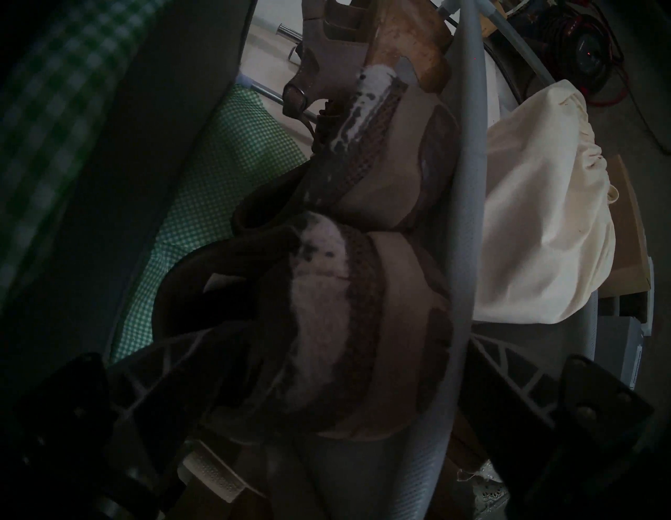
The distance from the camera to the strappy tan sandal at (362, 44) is 140 millimetres.
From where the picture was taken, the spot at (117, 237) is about 178 millimetres away.
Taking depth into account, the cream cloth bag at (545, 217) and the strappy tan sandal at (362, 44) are 162 millimetres apart.
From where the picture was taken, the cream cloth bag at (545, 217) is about 152 millimetres away.
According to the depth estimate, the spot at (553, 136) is 152 millimetres from the camera.
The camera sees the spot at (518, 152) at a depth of 176 millimetres.
